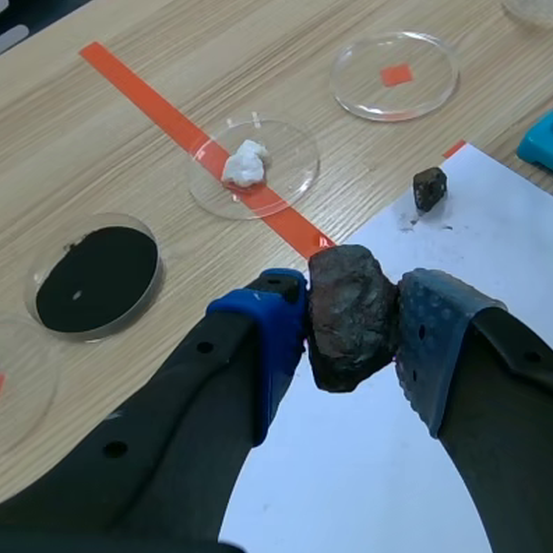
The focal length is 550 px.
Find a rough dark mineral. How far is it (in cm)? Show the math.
Position in the image: (355, 306)
Edges: (353, 246), (353, 390)
Apparent size = 390 - 246 = 144 px
Physical size ≈ 3.7 cm
Distance = focal length × physical size / apparent size = 550 × 3.7 / 144 = 14.1 cm
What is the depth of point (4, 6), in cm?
100.9
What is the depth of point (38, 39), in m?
0.506
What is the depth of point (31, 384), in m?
0.321
